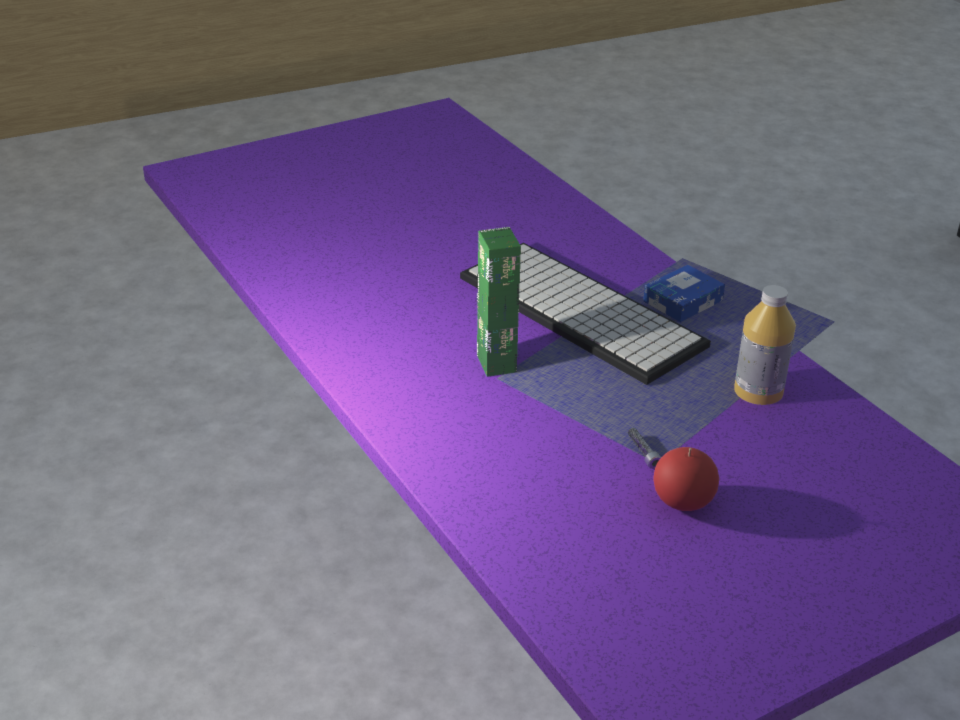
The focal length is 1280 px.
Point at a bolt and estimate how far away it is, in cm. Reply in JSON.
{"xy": [644, 448], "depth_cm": 153.3}
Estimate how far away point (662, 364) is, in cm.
167.6
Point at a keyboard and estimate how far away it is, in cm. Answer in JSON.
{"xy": [600, 318], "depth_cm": 175.9}
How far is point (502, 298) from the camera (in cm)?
160.9
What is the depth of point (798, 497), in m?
1.484
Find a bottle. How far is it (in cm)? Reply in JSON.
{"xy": [765, 349], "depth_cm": 158.2}
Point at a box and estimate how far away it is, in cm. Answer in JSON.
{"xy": [683, 293], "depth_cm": 179.3}
